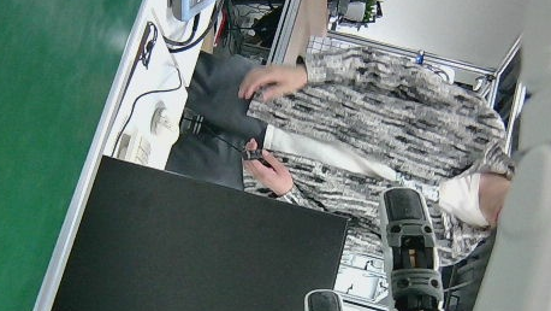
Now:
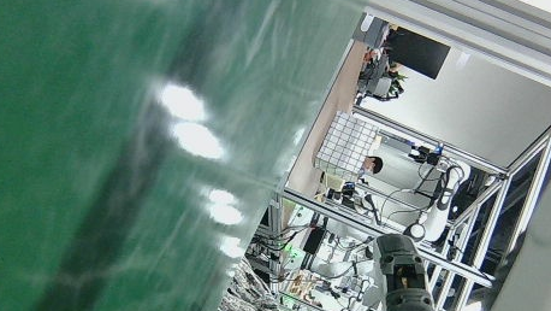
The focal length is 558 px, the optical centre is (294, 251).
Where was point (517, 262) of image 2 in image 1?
on the gripper
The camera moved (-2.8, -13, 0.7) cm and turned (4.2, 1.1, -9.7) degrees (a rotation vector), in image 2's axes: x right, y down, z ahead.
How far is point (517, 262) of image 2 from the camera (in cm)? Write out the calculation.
Match in image 1: it moves with the camera, so can't triangulate
Estimated depth ≈ 7.6 cm
